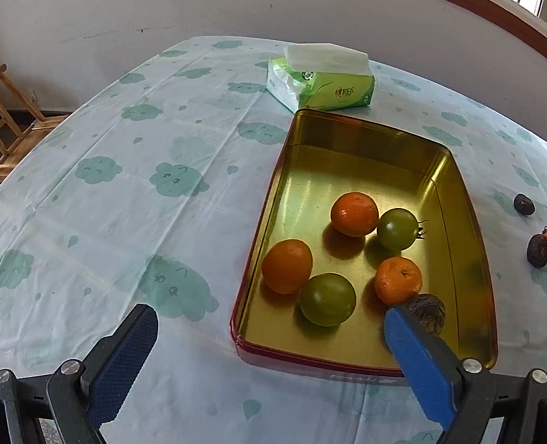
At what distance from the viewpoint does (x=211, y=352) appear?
0.17 m

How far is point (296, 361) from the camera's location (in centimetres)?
13.5

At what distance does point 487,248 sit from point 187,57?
0.60 meters

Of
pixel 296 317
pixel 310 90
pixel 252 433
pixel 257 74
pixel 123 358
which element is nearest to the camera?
pixel 123 358

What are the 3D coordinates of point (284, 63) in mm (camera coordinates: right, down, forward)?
(16, -215, 340)

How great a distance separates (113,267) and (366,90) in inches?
15.11

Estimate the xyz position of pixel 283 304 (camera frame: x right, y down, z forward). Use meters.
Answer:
(0.007, 0.060, 0.197)

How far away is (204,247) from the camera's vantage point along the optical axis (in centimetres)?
22.4

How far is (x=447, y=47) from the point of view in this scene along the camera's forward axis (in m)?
0.60

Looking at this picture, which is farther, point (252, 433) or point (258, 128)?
point (258, 128)

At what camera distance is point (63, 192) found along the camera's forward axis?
0.25 m

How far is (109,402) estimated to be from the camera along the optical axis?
0.06 metres

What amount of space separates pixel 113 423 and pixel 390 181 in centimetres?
33.6

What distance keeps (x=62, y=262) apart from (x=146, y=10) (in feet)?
3.42

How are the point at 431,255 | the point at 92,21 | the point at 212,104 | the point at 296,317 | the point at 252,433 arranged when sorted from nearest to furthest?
the point at 252,433, the point at 296,317, the point at 431,255, the point at 212,104, the point at 92,21

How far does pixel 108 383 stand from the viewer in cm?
6.3

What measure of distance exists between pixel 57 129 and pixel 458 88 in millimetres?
1020

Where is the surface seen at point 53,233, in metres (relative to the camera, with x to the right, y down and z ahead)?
(-0.218, 0.010, 0.218)

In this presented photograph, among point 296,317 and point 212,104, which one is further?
point 212,104

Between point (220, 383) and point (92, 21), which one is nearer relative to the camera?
point (220, 383)

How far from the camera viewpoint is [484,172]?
327 mm

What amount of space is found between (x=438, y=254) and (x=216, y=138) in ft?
0.88

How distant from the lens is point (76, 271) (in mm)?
198
